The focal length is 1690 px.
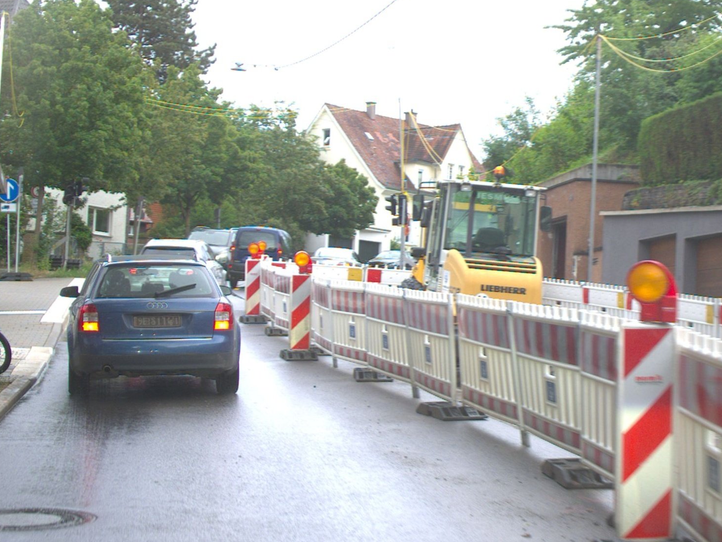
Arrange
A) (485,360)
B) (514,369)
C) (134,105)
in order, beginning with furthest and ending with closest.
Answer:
(134,105) > (485,360) > (514,369)

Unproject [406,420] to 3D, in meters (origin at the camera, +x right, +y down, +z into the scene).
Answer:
(0.41, 1.33, 15.07)

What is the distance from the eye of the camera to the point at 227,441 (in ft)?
43.9

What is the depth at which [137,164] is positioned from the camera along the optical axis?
57.3m

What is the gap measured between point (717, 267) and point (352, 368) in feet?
38.2

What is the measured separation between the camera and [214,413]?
15.4 metres

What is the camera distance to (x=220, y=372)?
16230 millimetres

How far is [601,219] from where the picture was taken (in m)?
37.9

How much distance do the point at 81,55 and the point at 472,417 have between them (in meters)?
36.3

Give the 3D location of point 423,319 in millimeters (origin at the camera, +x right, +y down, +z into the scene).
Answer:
(627, 486, 16949)

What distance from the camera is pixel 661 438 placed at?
794 centimetres

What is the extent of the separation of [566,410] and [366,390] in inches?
253

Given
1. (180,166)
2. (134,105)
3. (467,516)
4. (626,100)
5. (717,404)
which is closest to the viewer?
(717,404)

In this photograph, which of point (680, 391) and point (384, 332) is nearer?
point (680, 391)

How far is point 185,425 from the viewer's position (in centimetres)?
1438

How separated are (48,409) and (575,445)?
5989 mm

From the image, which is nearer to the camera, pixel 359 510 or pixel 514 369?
pixel 359 510

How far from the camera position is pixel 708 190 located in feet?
102

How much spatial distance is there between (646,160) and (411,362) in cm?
2318

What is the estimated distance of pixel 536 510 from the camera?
9982 mm

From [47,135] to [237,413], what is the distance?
34284mm

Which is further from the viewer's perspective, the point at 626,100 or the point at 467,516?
the point at 626,100

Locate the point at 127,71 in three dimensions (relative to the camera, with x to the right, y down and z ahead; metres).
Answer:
(-6.93, -5.87, 50.17)
